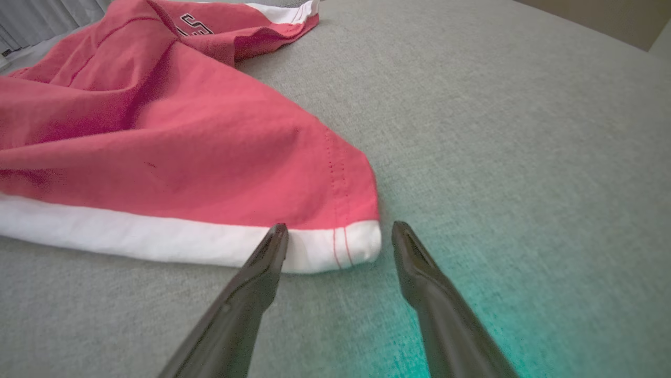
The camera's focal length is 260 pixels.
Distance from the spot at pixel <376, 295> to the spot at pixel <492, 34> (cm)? 22 centimetres
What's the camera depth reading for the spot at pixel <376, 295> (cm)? 9 centimetres
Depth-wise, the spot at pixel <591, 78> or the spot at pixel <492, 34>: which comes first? the spot at pixel <591, 78>
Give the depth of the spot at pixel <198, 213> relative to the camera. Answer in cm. 11 centimetres
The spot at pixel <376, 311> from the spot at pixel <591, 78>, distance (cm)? 19 centimetres
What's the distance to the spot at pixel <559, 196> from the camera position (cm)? 11 centimetres
